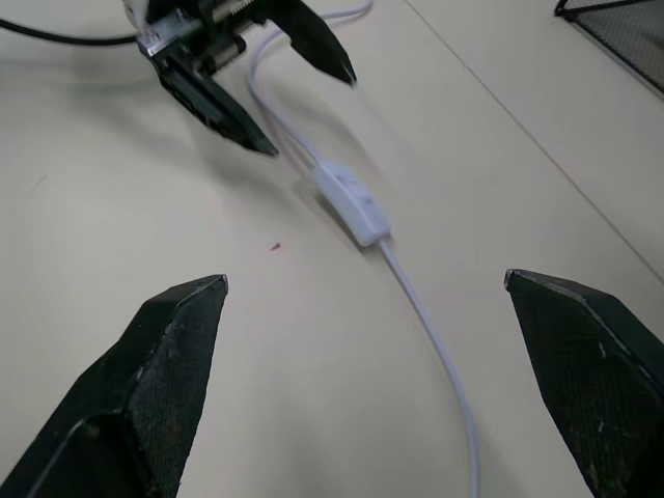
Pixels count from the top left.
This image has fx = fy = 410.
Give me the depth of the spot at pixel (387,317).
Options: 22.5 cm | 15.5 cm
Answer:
22.5 cm
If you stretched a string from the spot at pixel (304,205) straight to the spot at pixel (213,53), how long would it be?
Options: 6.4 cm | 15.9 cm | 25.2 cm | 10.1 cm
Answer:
10.1 cm
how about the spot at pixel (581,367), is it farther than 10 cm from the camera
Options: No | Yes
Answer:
No
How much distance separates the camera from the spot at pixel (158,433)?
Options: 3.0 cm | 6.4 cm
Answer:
6.4 cm
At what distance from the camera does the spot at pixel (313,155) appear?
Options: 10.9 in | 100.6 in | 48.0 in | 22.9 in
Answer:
10.9 in
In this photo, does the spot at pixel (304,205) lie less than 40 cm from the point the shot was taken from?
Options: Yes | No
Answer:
Yes
